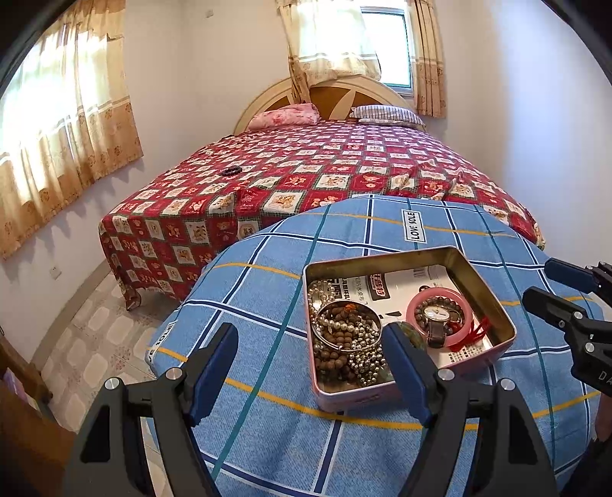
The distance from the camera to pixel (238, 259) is 13.2 inches.
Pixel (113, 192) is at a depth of 53.3 inches.
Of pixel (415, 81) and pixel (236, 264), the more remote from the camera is pixel (415, 81).
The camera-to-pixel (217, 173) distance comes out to 32.1 inches.
